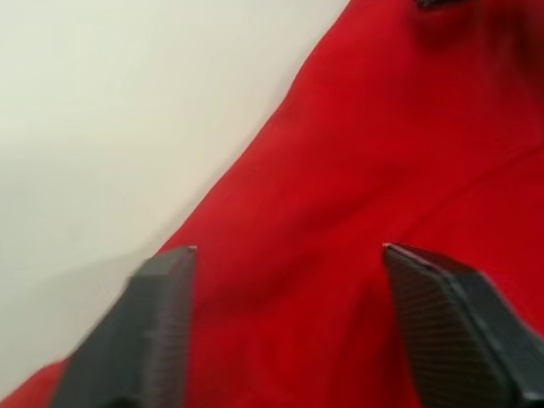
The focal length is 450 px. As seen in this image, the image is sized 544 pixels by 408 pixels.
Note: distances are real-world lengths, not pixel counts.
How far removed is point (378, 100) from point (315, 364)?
8.4 cm

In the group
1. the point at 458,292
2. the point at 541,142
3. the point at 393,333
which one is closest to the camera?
the point at 458,292

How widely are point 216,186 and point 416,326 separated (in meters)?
0.073

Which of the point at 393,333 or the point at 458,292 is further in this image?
the point at 393,333

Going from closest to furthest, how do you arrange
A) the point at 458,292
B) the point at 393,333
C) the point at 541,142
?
the point at 458,292 → the point at 393,333 → the point at 541,142

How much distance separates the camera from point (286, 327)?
94mm

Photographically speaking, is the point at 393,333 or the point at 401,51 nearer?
the point at 393,333

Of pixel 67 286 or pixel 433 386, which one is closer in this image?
pixel 433 386

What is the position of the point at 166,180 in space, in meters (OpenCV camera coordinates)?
(-0.032, -0.007, 0.131)

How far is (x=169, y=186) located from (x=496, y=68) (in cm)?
12.2

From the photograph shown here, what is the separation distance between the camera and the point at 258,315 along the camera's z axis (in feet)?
0.312

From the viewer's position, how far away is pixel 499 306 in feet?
0.223

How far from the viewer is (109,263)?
0.115m

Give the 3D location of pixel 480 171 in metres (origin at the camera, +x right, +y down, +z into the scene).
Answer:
(0.062, -0.009, 0.137)

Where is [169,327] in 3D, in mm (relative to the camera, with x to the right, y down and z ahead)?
(-16, 20, 69)

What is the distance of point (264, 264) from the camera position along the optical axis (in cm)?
9.9

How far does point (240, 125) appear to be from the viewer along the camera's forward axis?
0.492 ft

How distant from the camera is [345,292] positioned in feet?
0.339

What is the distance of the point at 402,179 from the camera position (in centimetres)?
12.7

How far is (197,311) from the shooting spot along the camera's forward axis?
3.78 inches

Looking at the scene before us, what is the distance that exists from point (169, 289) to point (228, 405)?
0.028 metres

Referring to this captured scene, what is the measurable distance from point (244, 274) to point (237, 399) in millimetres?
26

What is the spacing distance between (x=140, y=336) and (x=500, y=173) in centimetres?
12.0
